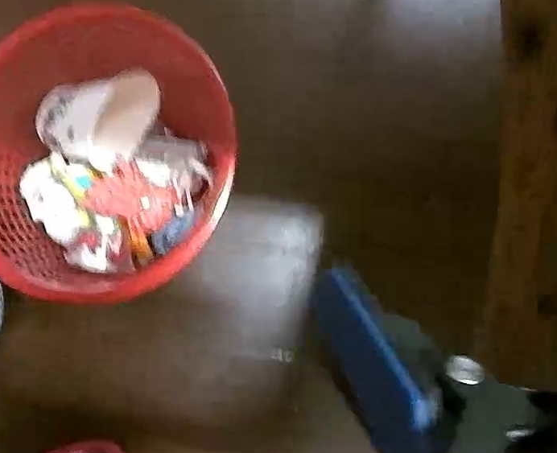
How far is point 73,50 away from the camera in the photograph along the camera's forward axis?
1.120ft

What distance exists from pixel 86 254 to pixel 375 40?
37.5 centimetres

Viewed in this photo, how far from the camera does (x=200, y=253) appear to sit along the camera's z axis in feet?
1.596

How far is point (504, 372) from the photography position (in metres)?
0.205

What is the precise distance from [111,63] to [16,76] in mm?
79

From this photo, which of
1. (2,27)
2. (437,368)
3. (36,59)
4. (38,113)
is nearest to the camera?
(437,368)

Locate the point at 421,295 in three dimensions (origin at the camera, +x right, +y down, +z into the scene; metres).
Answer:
(0.151, 0.075, 0.504)

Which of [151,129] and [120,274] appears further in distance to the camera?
[151,129]

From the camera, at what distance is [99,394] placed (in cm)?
46.9

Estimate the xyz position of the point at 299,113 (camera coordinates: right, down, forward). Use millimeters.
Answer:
(24, -114, 504)

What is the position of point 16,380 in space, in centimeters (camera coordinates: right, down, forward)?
(-26.5, 17.7, 46.2)

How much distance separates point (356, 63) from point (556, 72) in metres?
0.334

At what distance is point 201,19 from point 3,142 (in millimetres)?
260

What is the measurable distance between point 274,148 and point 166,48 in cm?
19.1

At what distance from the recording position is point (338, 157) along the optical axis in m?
0.505

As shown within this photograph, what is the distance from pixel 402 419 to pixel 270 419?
1.423 feet

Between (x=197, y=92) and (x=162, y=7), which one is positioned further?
(x=162, y=7)

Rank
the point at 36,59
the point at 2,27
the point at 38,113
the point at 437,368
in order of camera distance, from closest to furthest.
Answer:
the point at 437,368
the point at 36,59
the point at 38,113
the point at 2,27

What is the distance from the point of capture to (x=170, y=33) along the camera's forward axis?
0.308 metres

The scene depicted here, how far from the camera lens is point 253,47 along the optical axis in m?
0.505

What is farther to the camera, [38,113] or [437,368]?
[38,113]

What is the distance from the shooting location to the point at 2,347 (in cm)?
46.3

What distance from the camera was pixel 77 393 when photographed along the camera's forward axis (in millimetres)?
467
